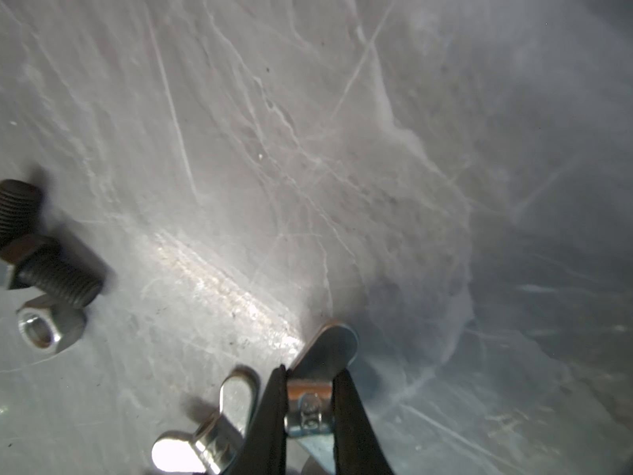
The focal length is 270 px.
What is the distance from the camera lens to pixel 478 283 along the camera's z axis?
94mm

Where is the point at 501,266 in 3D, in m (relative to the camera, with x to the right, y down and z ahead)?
(0.063, 0.009, 0.092)

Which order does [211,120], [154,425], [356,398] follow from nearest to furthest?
1. [356,398]
2. [211,120]
3. [154,425]

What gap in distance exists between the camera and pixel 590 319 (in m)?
0.09

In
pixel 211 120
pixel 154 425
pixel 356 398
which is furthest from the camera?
pixel 154 425

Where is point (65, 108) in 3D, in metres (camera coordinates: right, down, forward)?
(-0.104, -0.050, 0.107)

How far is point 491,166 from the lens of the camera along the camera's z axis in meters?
0.09

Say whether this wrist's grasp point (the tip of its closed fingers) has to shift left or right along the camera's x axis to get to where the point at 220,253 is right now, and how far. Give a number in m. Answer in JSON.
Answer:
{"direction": "left", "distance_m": 0.037}

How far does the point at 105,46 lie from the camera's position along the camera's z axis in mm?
98

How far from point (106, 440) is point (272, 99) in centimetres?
19.2

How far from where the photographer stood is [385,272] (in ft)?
0.33

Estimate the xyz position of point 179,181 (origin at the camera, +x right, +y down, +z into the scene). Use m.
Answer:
(-0.055, -0.021, 0.105)

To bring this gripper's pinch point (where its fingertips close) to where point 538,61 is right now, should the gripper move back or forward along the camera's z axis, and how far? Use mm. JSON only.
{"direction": "back", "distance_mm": 18}

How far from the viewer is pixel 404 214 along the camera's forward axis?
0.306 feet

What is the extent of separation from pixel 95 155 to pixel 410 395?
15.9 cm

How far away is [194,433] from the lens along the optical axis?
0.12 meters

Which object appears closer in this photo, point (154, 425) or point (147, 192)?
point (147, 192)

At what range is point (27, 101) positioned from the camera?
4.29 inches

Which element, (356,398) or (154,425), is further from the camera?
(154,425)

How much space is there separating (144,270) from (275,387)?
0.264ft

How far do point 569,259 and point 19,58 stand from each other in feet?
0.72

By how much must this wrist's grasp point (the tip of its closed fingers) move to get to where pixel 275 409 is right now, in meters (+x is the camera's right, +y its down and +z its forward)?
(-0.008, -0.006, -0.026)

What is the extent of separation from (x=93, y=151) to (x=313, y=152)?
3.70 inches

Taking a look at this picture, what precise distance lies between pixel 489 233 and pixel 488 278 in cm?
1.5

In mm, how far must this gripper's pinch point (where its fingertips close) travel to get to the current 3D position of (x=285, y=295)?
31

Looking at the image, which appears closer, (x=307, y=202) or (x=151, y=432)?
(x=307, y=202)

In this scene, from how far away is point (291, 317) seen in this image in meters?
0.11
